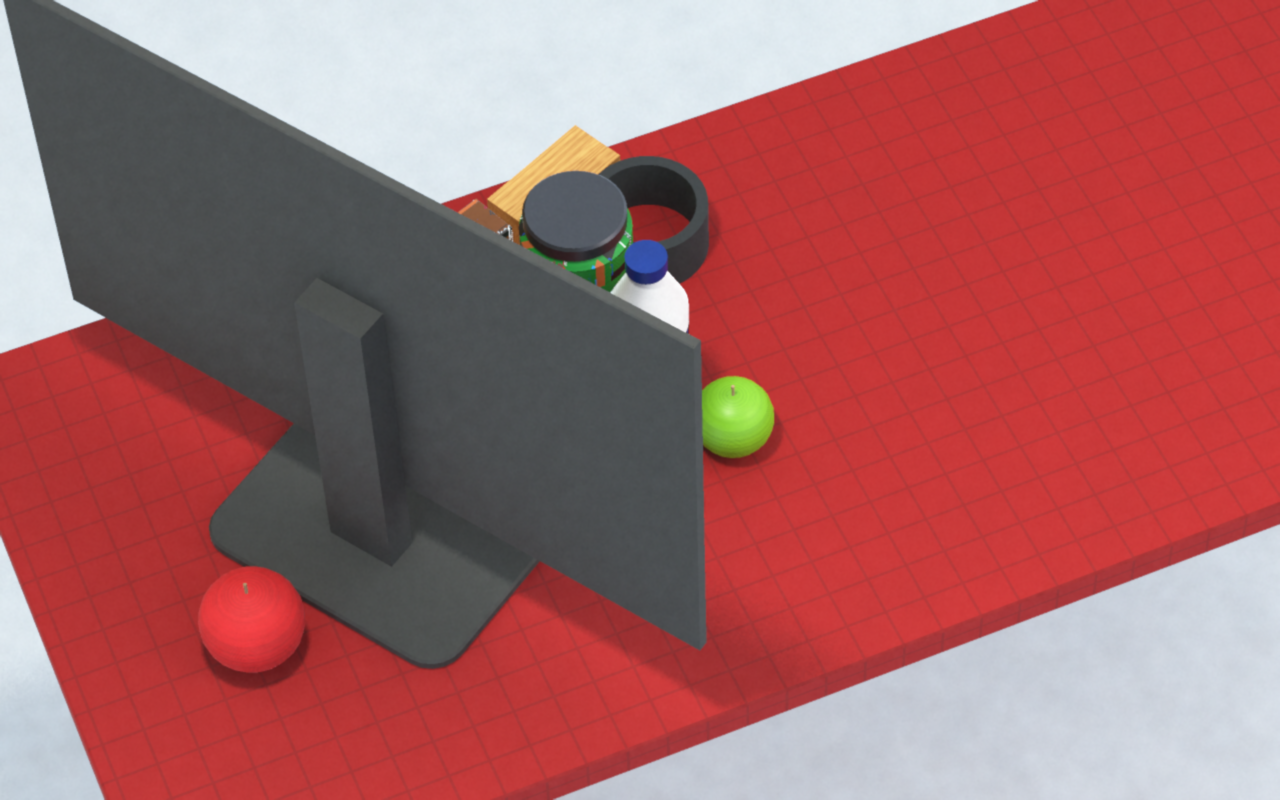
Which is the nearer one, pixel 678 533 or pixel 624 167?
pixel 678 533

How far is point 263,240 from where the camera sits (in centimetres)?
255.0

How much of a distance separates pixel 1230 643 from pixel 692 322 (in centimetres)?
90.5

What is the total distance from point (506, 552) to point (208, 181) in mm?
373

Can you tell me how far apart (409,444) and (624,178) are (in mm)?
363

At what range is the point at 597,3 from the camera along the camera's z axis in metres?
4.049

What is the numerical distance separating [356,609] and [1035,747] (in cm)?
98.2

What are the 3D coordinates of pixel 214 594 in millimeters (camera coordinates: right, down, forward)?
(-297, 136, 2652)

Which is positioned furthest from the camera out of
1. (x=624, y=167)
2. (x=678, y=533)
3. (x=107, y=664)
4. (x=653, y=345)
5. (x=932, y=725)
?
(x=932, y=725)

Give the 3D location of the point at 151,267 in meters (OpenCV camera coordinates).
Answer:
(-0.344, -0.093, 2.677)

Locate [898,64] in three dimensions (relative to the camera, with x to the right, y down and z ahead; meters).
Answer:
(0.205, -0.266, 3.011)

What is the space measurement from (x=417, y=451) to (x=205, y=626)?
0.193m

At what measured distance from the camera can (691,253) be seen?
2.867 meters

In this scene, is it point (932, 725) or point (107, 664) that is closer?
point (107, 664)

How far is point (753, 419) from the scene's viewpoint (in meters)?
2.750

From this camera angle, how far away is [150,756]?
264.8cm

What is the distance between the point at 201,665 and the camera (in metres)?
2.692

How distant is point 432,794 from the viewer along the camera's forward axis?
8.611 ft

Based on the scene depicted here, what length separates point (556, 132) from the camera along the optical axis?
3.943 m

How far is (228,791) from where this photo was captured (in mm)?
2630

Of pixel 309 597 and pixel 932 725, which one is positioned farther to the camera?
pixel 932 725

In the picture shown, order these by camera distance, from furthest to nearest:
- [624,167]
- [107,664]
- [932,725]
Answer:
[932,725]
[624,167]
[107,664]

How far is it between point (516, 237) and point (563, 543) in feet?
1.184
